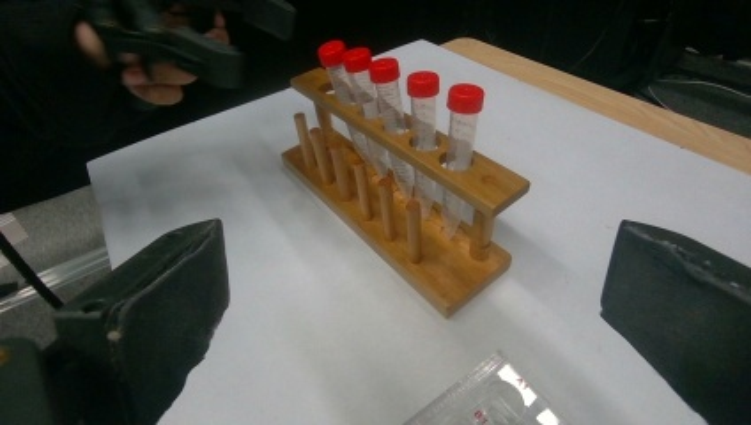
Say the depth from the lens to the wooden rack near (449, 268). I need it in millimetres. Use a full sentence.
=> The range from the camera to the wooden rack near (449, 268) is 279 millimetres.
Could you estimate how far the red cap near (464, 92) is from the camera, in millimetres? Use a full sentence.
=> The red cap near (464, 92) appears at a camera distance of 222 millimetres.
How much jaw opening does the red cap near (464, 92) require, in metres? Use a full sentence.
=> A grasp on the red cap near (464, 92) requires a jaw opening of about 0.019 metres.
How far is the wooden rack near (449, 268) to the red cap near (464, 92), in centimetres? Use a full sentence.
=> The wooden rack near (449, 268) and the red cap near (464, 92) sit about 12.4 centimetres from each other.
